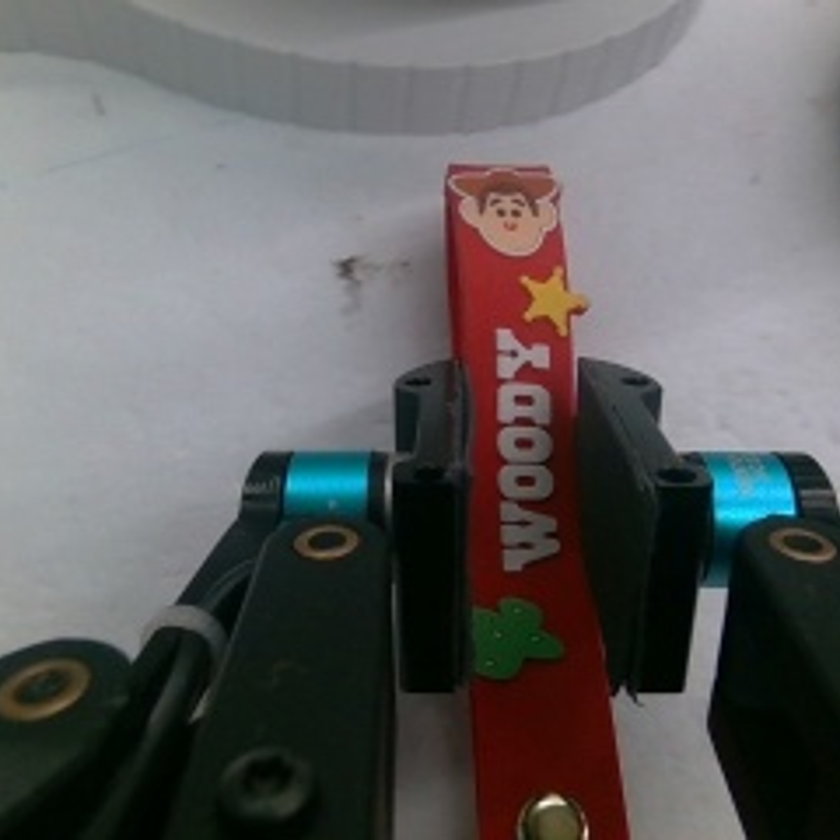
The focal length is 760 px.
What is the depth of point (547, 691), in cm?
8.6
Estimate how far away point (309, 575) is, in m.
0.07
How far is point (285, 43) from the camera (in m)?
0.13
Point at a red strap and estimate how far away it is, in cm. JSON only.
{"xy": [540, 684], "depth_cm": 8.6}
